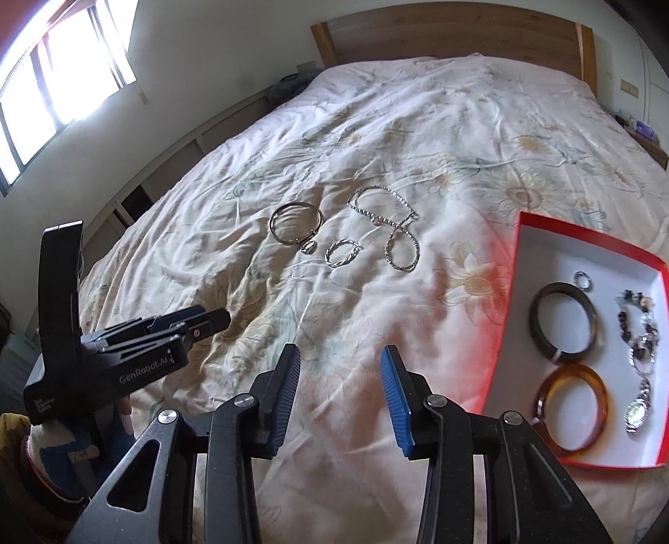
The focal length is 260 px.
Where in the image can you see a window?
[52, 90]

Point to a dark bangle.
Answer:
[565, 322]

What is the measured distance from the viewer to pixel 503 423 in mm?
58

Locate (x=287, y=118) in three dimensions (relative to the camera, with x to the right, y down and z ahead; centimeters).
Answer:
(-17.9, -57.8, 84.6)

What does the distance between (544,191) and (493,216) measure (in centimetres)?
11.0

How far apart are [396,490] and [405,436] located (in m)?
0.123

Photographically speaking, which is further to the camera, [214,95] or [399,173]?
[214,95]

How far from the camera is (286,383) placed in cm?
9.1

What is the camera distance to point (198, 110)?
1.225 m

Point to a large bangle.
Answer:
[294, 222]

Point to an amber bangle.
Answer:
(572, 409)

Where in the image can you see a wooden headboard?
(439, 27)

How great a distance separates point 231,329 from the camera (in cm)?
26.2

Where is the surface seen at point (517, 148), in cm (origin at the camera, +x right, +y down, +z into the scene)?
(31.5, -22.1, 33.0)

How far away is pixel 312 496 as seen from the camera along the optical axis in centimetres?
13.1

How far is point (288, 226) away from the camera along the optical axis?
33.3 cm

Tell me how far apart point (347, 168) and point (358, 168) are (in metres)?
0.016

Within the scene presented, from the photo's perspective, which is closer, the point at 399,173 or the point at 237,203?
the point at 399,173

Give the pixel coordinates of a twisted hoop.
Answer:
(342, 252)

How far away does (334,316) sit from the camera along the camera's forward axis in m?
0.239

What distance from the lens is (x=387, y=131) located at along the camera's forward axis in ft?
1.407

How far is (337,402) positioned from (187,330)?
12.2 centimetres

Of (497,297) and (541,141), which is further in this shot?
(541,141)
